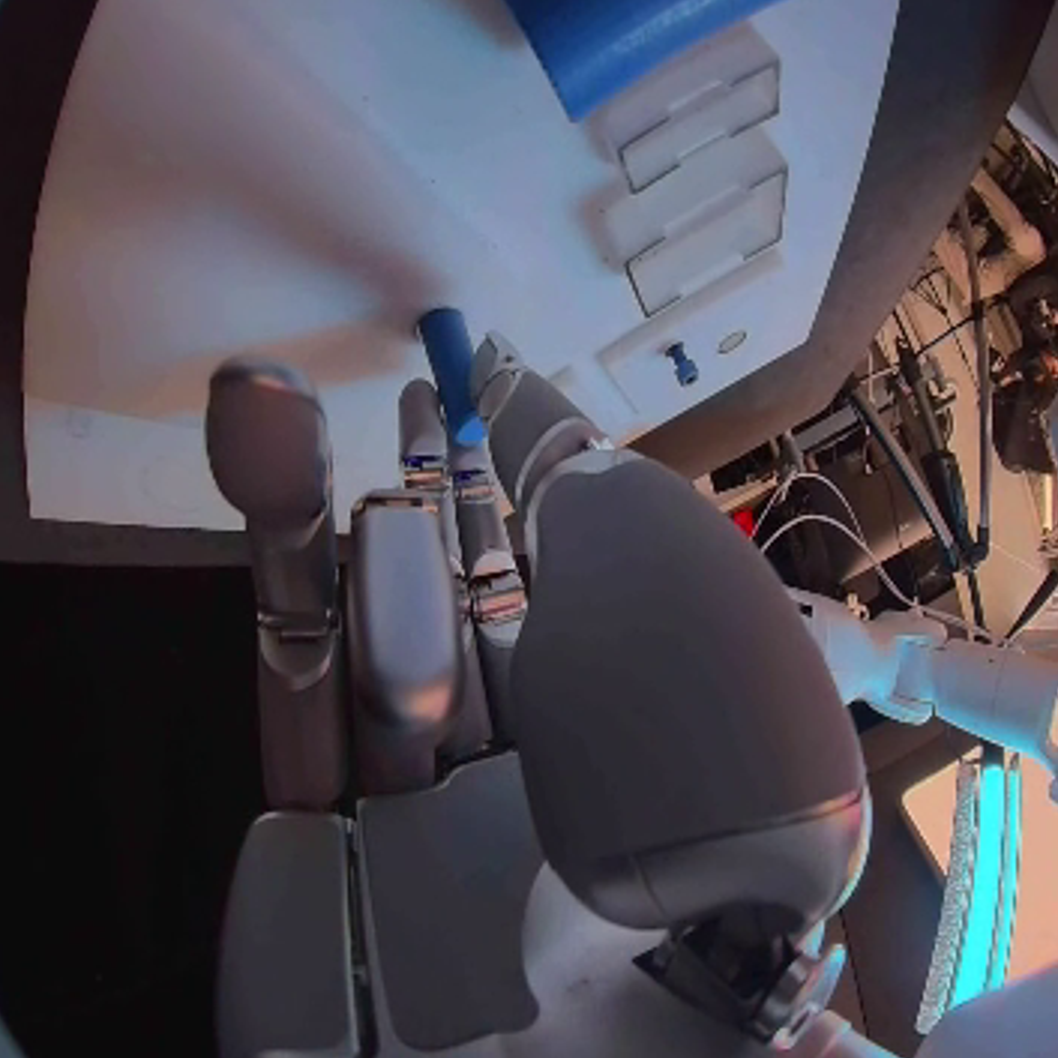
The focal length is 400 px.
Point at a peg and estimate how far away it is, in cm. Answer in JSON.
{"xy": [451, 367], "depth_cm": 12.6}
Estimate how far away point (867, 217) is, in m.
0.182
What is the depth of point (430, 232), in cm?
11.3
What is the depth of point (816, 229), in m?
0.178
